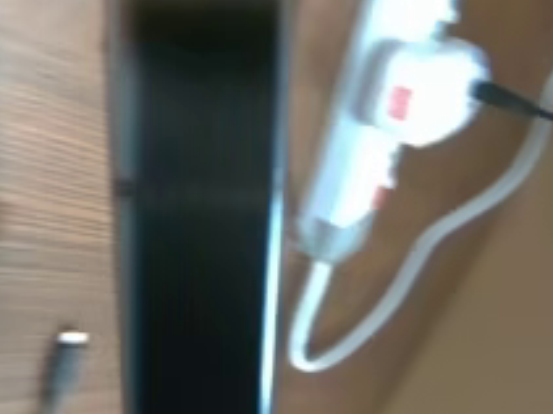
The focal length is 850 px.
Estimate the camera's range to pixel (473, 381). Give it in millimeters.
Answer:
It's roughly 964 mm from the lens.
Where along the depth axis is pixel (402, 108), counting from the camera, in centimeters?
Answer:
Its depth is about 43.5 cm.
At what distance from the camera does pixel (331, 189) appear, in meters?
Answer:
0.492 m from the camera.
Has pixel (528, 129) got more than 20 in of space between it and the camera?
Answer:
Yes
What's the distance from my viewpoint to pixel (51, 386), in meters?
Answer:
It's 0.374 m away.
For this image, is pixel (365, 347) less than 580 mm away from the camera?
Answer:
No
